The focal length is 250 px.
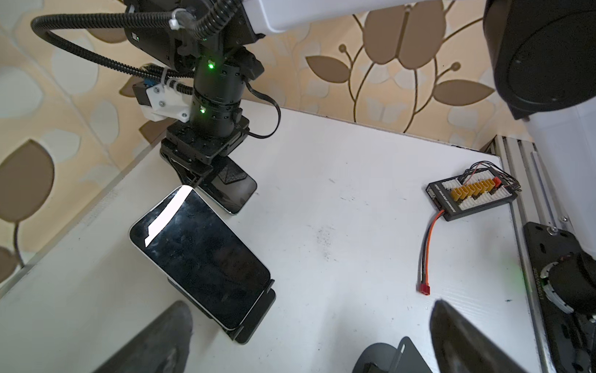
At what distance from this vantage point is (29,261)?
419 millimetres

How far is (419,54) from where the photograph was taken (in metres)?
0.465

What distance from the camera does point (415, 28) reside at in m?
0.436

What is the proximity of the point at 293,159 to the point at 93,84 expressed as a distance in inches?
14.49

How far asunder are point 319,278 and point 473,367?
0.988 feet

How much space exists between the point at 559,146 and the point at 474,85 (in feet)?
1.214

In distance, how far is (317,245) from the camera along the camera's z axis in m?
0.390

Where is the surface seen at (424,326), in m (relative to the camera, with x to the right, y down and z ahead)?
(0.165, 0.170, 0.319)

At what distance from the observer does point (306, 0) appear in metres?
0.154

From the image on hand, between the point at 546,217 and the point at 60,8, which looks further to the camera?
the point at 546,217

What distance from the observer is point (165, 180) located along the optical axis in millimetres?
481

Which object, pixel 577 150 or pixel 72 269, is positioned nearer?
pixel 577 150

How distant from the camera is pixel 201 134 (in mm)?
306

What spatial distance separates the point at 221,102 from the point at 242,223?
20.6 cm

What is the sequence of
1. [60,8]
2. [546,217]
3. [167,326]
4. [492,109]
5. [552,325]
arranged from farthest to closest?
[492,109] > [546,217] > [60,8] > [552,325] > [167,326]

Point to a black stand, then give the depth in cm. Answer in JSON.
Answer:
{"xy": [262, 313], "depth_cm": 33.3}

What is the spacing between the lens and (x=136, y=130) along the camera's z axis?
1.738 ft

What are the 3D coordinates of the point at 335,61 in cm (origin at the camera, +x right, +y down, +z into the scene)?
(8.7, -26.7, 54.0)
